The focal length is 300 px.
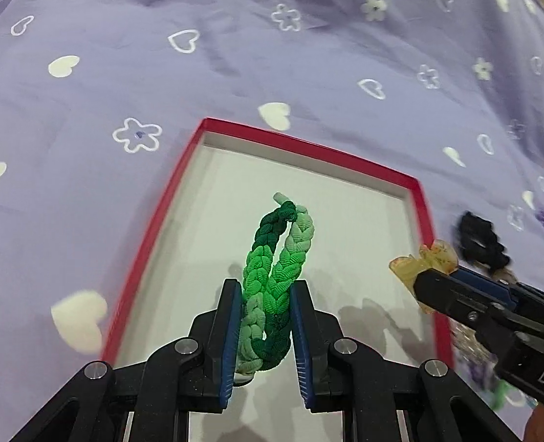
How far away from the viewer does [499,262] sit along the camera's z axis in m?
0.256

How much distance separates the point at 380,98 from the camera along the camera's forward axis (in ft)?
1.138

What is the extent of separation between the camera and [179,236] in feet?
0.663

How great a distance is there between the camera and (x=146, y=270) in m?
0.181

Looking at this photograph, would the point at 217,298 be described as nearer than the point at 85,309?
No

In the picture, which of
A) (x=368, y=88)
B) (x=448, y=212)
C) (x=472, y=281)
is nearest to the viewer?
(x=472, y=281)

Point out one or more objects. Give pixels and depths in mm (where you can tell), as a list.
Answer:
- clip (425, 261): 155 mm
- green braided band (278, 263)
- purple bedspread (229, 38): 305 mm
- red-rimmed white tray (376, 229): 255 mm

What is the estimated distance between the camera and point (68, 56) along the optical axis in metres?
0.241

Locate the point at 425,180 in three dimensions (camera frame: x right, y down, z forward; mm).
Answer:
(174, -45, 308)

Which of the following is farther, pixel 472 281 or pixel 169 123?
pixel 169 123

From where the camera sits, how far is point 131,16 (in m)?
0.281

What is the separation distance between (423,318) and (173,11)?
42.3cm

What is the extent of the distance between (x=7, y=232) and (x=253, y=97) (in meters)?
0.265

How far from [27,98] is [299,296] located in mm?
304

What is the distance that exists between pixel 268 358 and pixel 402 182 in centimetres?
22.5

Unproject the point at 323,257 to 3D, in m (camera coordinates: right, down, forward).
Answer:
(0.039, 0.028, 0.225)

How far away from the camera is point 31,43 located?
0.229m

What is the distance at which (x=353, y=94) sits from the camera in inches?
13.22
